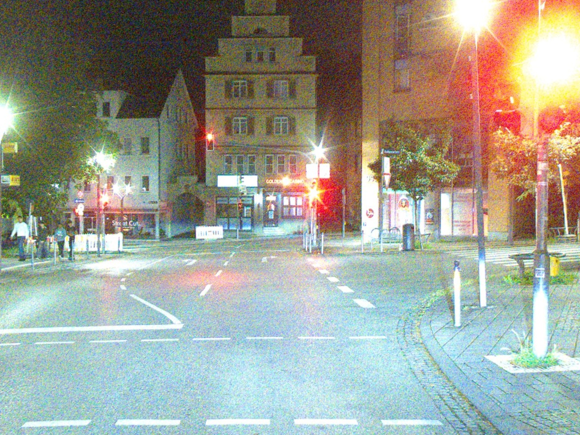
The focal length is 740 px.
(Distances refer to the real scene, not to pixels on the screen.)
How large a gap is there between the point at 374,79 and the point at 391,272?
75.4ft

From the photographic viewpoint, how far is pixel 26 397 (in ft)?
21.8

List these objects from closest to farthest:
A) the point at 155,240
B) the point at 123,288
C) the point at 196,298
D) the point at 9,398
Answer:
the point at 9,398 → the point at 196,298 → the point at 123,288 → the point at 155,240

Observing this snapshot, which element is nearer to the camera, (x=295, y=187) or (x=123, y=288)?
(x=123, y=288)

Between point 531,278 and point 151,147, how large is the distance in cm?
4890

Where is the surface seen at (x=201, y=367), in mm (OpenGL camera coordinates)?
(-958, -1545, -7984)

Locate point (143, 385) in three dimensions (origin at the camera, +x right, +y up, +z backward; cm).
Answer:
(-140, -153, -704)

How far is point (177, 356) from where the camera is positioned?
8.53 meters

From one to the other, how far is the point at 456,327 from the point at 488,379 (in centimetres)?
328

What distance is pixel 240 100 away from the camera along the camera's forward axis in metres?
63.3

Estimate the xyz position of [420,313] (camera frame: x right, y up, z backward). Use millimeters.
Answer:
(2171, -1533, -12366)

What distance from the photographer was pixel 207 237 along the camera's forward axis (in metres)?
60.9

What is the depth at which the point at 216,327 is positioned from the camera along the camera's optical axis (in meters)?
10.9

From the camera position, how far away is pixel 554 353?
7.94 metres

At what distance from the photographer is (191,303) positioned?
14.6 metres

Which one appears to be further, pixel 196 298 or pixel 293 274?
pixel 293 274

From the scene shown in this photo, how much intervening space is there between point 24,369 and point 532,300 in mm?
8745

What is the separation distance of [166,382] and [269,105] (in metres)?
56.9

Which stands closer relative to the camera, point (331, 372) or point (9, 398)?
point (9, 398)

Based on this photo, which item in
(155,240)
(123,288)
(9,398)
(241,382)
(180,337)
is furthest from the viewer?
(155,240)

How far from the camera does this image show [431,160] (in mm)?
32396

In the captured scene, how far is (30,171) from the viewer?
33.8 metres

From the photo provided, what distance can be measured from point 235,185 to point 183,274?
39391 mm
